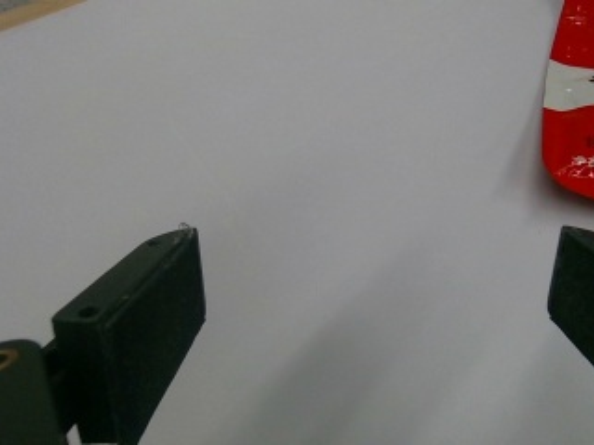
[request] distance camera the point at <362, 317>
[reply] 15.4 centimeters
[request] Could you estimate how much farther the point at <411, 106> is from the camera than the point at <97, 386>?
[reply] 16.2 centimeters
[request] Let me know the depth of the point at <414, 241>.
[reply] 17.2 centimeters
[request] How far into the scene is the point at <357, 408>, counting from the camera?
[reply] 13.5 centimeters
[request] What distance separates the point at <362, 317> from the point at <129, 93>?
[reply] 20.4 centimeters
